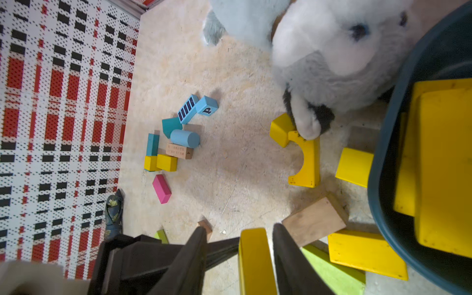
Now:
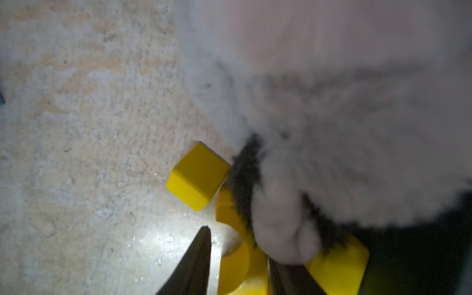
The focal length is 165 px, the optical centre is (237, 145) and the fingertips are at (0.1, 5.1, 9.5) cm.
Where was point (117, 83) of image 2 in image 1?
[252, 92]
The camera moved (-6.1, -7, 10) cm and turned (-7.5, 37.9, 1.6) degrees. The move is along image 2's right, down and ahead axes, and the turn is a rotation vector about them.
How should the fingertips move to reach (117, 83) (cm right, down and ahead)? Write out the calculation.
Same point in image 1: (252, 92)
Lens distortion: small, but non-square pixels can throw off triangulation
Estimated depth: about 11.1 cm
Right of the camera: about -8.1 cm
Down from the camera: about -3.9 cm
From the fingertips = (right, down, depth) - fingertips = (-8.1, -3.9, 11.1) - (0.1, 5.1, 9.5) = (-8.2, -9.0, 1.6) cm
Is that point where the fingertips would close? no
